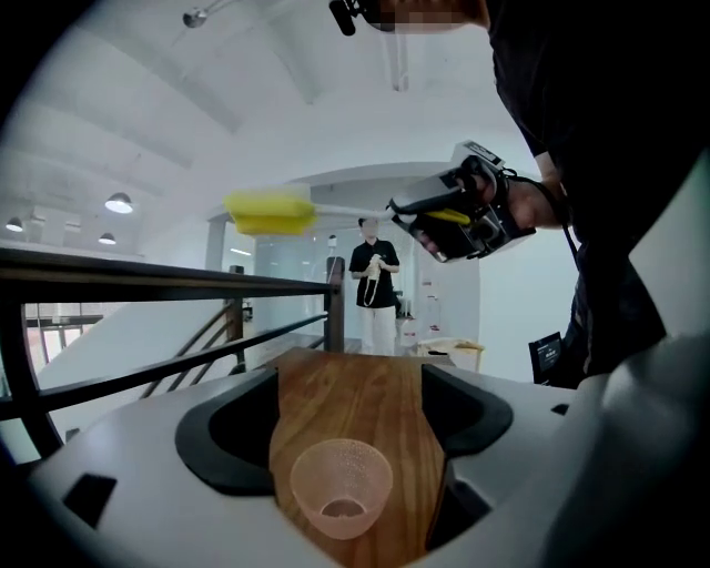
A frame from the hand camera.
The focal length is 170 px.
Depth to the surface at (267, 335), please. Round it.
About 64cm from the camera.

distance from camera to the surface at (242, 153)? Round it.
The depth is 190cm.

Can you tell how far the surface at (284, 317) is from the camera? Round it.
Around 409cm.

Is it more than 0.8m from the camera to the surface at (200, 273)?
No

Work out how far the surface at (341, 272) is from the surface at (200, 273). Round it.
129cm or so.

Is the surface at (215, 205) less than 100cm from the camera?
No

